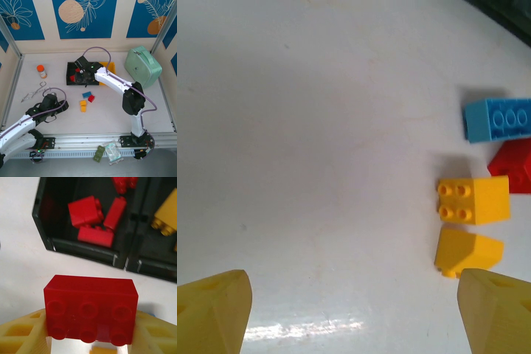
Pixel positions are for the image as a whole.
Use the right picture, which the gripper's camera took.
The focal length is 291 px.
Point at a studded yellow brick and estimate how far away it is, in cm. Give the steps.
Position in the image: (473, 200)
Endpoints: (438, 202), (509, 199)
Size in the image = sqrt((509 - 438)^2 + (202 - 199)^2) = 71 px
Physical size ≈ 4.9 cm
Distance = focal length * physical size / size in the image = 291 * 4.9 / 71 = 20.1 cm
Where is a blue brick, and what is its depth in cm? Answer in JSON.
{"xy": [500, 119], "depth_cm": 22.5}
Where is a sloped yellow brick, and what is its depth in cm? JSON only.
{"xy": [468, 249], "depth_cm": 19.3}
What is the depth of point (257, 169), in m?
0.154
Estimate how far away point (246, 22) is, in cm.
15.3
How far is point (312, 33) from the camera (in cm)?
17.1
